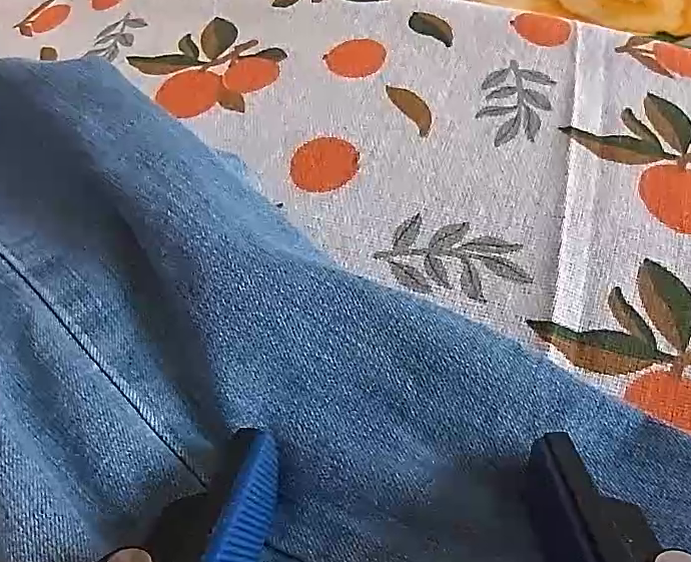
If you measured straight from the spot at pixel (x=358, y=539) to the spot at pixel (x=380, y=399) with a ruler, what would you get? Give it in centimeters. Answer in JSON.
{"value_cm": 3.1}
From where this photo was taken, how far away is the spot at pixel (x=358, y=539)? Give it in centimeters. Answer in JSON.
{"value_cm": 12.4}
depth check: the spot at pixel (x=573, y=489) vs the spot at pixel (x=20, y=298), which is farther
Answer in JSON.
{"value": "spot at pixel (x=20, y=298)"}
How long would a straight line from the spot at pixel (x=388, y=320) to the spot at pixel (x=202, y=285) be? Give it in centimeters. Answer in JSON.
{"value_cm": 4.8}
